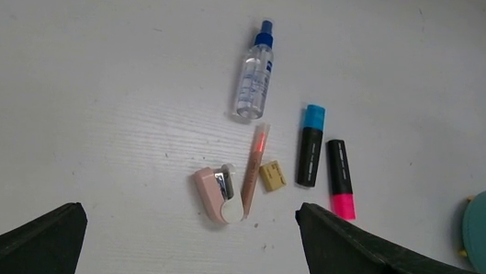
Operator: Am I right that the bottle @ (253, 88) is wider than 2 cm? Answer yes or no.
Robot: Yes.
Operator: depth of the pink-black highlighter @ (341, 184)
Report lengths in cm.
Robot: About 45.3 cm.
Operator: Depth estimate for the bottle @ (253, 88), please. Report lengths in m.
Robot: About 0.413 m.
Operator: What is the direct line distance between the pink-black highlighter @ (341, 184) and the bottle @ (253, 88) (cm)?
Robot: About 16.6 cm.
